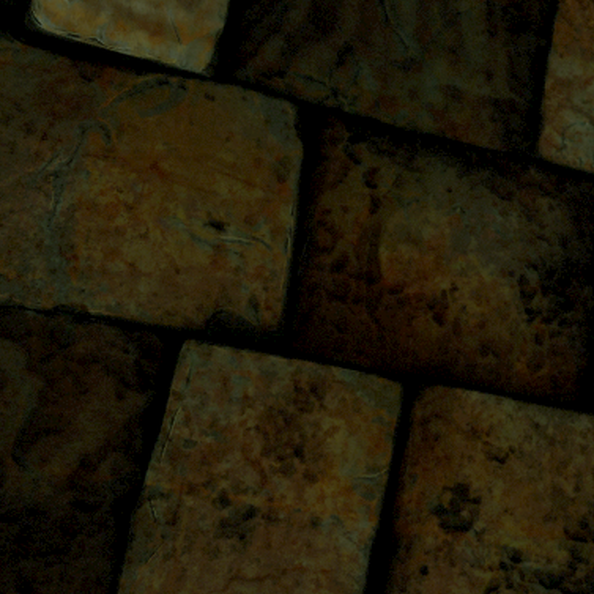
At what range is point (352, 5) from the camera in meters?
1.45

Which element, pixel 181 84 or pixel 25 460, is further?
pixel 181 84

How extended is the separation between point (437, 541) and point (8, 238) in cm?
126

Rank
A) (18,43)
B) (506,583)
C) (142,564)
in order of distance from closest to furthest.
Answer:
(142,564)
(506,583)
(18,43)

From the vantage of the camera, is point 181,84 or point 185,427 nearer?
point 185,427

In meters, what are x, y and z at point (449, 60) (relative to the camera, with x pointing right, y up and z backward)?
(0.43, 0.64, -1.46)

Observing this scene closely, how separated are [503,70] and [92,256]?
1.22 m

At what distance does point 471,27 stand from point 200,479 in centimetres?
142

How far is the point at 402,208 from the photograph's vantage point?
1.36m

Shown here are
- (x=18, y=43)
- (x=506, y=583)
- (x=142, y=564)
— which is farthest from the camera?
(x=18, y=43)

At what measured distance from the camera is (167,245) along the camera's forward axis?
4.13 ft

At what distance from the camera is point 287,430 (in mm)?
1209

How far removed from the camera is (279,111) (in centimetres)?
136

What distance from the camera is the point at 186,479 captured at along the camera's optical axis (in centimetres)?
116

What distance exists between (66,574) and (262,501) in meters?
0.45

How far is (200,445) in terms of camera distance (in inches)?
46.4

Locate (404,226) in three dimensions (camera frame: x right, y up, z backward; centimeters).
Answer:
(29, 18, -135)

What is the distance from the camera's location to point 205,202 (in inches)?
50.8

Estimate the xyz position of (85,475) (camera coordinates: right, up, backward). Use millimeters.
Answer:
(-478, -409, -1133)

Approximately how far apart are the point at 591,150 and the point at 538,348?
611 mm

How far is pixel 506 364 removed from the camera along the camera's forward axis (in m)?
1.32

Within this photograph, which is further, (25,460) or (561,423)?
(561,423)

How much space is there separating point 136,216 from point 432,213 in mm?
756
